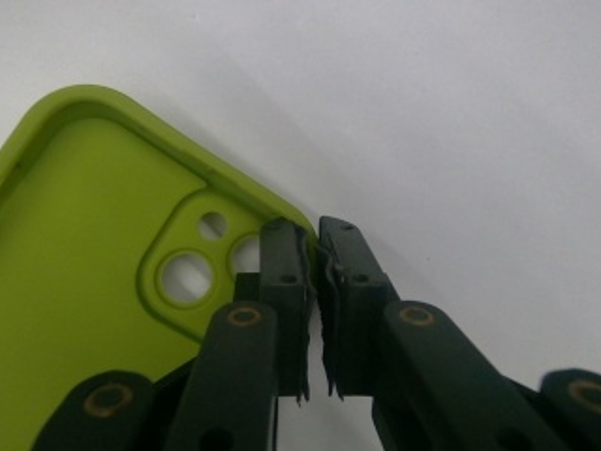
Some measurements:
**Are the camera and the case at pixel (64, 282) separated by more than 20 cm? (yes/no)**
no

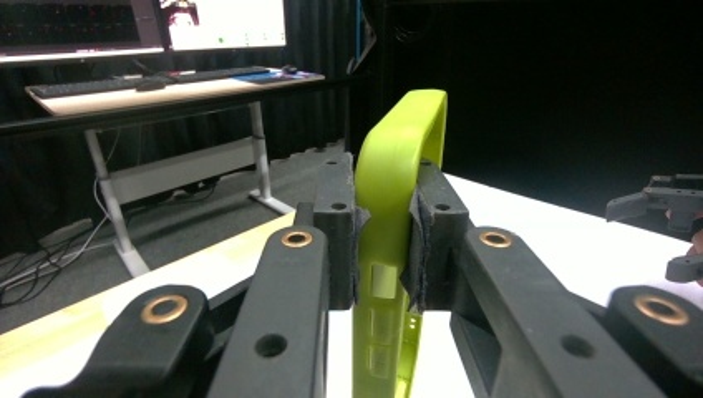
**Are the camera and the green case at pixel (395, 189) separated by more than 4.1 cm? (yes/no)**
yes

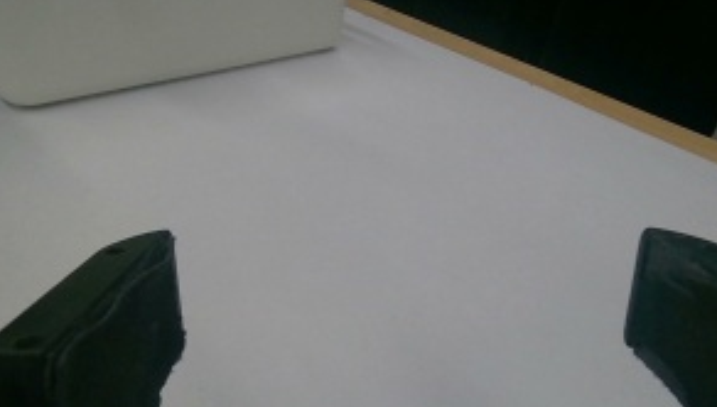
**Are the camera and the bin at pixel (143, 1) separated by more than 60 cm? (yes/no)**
no

